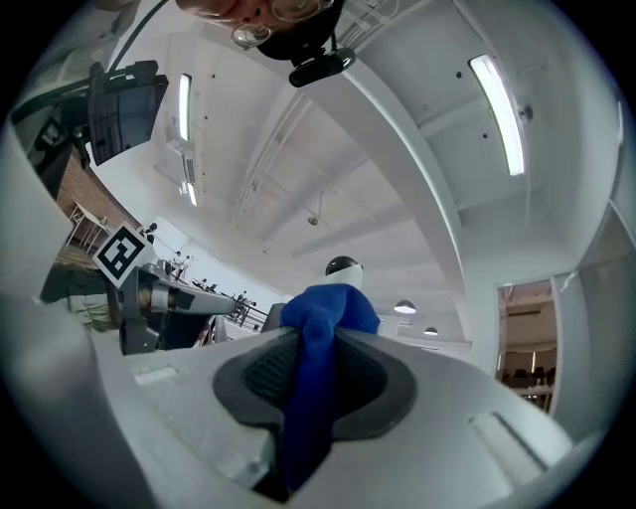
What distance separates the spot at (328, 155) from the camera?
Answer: 2.23 m
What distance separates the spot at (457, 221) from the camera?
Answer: 2.22 m
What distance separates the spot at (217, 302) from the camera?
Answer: 0.17 m
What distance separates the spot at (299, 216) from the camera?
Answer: 3.63 m
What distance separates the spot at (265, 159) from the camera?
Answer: 2.58 m
